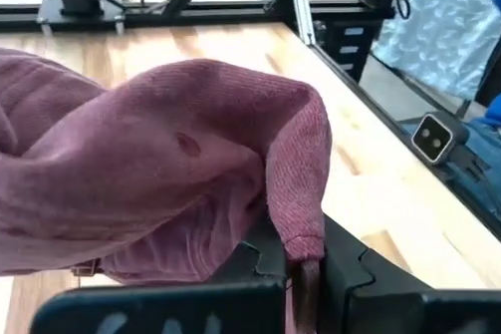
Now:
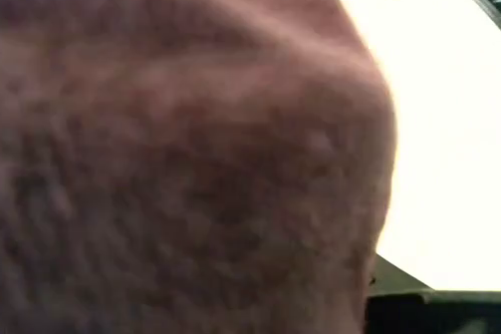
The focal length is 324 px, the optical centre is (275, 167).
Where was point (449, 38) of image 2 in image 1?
[296, 75]
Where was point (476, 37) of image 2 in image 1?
[317, 73]
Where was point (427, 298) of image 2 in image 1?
on the gripper
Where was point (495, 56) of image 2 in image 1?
[331, 85]
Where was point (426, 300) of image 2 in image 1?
on the gripper
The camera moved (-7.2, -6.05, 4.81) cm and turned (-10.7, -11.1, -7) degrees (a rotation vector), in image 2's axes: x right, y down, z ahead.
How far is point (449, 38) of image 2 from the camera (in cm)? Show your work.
Match in image 1: (296, 75)
Lens distortion: small
With the camera's turn undone = (296, 75) rotated by (10.7, 11.1, 7) degrees = (381, 8)
Parallax in x = 381 − 449 = -68 px
Pixels from centre = 381 − 275 = 106 px
Depth = (focal length × move right − pixels from centre × move ahead) / parallax = (324 × (-7.2) − 106 × 4.81) / (-68) = (-2332.8 − 509.86) / (-68) = -2842.66 / (-68) = 41.8 cm
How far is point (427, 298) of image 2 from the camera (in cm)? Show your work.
Match in image 1: it moves with the camera, so can't triangulate
Depth ≈ 3.6 cm
